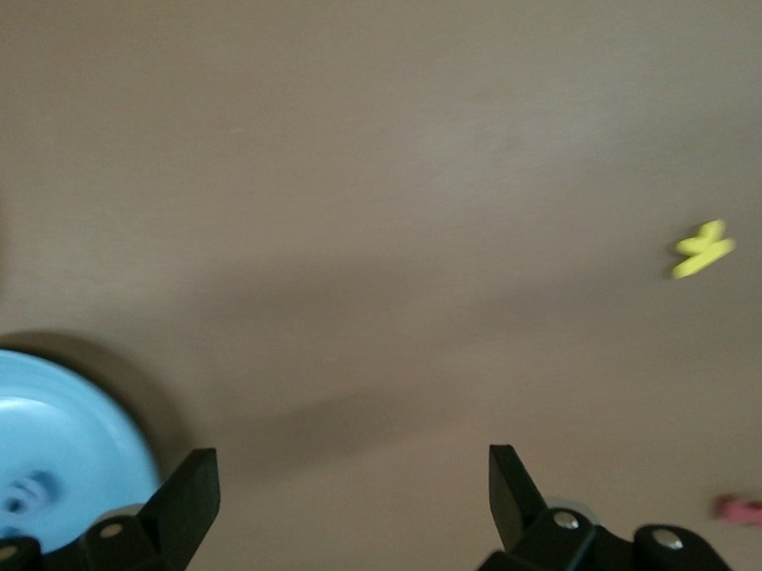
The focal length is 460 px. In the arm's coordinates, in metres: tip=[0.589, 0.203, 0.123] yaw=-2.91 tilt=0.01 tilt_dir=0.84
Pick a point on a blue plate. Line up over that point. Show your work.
Blue plate: pixel (75, 457)
Going straight down, the gripper lands at: (366, 357)
Error right in the picture ≈ -0.185 m
Error up in the picture ≈ -0.062 m
Picture right, in the arm's axes = (cos(yaw), sin(yaw)) = (cos(-2.91), sin(-2.91)) = (-0.973, -0.230)
Picture up, in the arm's axes = (-sin(yaw), cos(yaw)) = (0.230, -0.973)
Move = error right × picture right + error up × picture up = -0.185 × (-0.973, -0.230) + (-0.062) × (0.230, -0.973) = (0.166, 0.103) m
Target = tip + move = (0.589, 0.203) + (0.166, 0.103) = (0.755, 0.306) m
Length of the move = √(0.166² + 0.103²) = 0.195 m
Lined up to begin with (within 0.02 m)? 0.195 ≥ 0.02, so no
